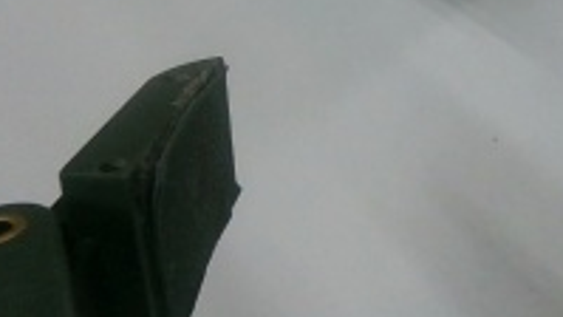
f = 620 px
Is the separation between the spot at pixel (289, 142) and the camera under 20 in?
yes

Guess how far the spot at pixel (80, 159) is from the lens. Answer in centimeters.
7.8 cm

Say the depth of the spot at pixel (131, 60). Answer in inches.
9.1 in

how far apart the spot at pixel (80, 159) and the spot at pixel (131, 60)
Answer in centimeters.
16.0 cm

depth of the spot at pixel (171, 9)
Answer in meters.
0.236 m

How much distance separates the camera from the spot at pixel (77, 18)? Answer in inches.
9.9 in

